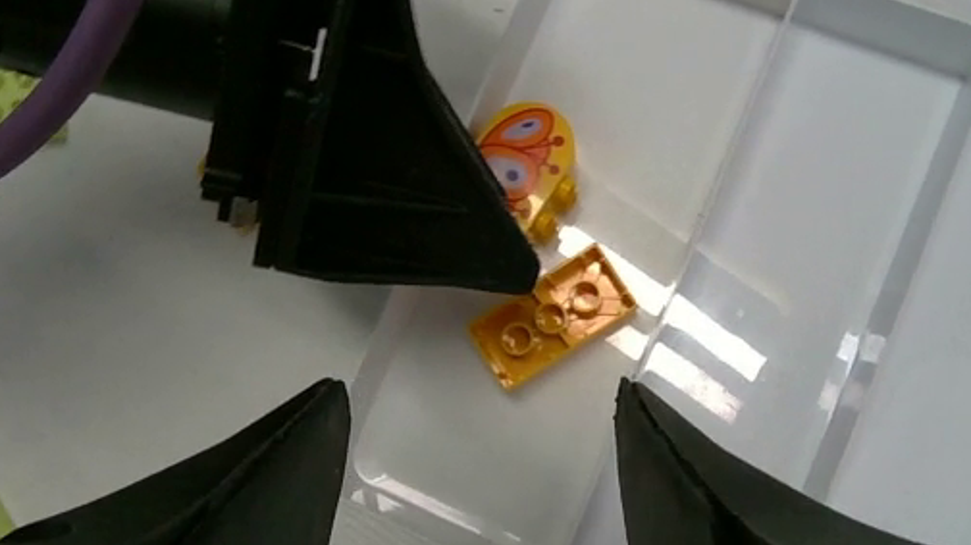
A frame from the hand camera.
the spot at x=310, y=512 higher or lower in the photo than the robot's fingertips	Lower
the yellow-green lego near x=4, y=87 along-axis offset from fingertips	22 centimetres
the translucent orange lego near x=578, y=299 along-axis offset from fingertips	12 centimetres
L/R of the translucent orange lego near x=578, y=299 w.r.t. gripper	Right
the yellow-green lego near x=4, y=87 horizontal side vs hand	Left
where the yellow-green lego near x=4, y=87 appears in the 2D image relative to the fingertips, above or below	Above
